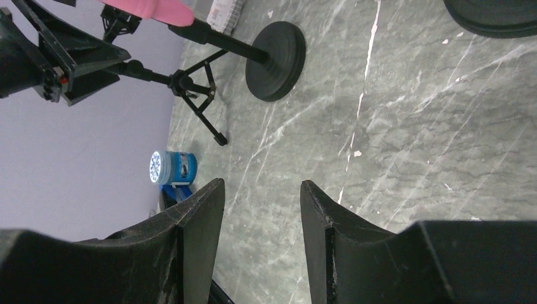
**Left or right of the claw is the blue-lidded jar?**
left

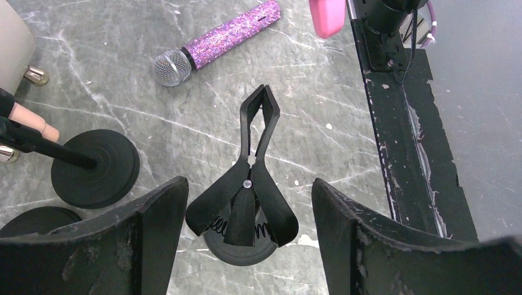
**Left or right of the claw is the purple glitter microphone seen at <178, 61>?**
left

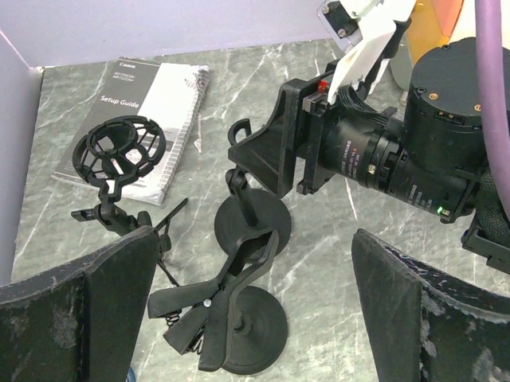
**Left or right of the claw is the stand seen at <245, 336>?**
left

